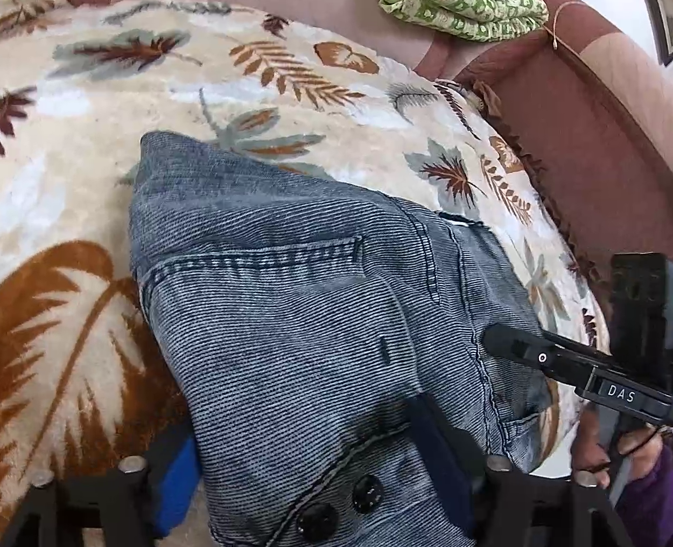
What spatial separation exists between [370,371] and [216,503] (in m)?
0.07

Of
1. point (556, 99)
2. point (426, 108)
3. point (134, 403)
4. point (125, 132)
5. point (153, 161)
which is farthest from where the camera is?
point (556, 99)

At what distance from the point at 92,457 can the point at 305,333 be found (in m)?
0.10

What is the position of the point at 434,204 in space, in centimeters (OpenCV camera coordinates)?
(9.8, -7.0, 31.6)

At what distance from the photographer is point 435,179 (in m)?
0.35

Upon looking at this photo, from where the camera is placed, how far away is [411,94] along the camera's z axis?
492 mm

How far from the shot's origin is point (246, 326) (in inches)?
4.10

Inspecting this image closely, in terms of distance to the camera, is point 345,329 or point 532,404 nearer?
point 345,329

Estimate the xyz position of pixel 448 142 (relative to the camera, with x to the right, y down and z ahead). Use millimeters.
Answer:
(165, -194, 440)

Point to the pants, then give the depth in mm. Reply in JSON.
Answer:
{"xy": [290, 309], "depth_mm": 115}

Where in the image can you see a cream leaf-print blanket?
[15, 168]

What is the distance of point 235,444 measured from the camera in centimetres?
8.4

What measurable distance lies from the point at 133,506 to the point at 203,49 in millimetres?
377

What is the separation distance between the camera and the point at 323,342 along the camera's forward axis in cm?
11.2

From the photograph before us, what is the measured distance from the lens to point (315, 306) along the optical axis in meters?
0.12

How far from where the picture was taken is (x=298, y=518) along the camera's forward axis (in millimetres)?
79

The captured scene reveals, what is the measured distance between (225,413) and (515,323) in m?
0.19

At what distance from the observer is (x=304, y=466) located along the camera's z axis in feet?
0.29

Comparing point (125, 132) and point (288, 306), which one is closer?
point (288, 306)
